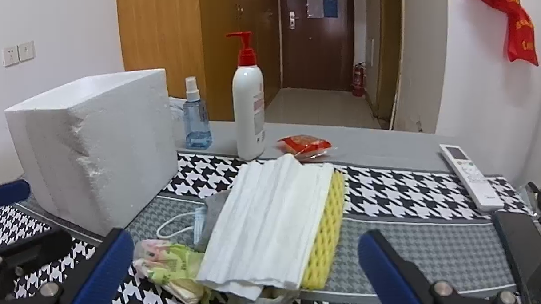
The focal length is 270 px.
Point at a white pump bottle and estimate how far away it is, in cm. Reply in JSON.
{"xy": [248, 104], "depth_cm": 39.6}
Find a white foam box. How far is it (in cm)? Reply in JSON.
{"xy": [93, 144], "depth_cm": 24.2}
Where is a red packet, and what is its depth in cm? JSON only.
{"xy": [302, 144], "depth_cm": 42.6}
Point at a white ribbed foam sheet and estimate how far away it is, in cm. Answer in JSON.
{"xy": [271, 223], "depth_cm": 19.5}
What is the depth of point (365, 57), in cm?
325.7
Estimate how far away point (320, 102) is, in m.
3.213
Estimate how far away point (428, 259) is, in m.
0.218
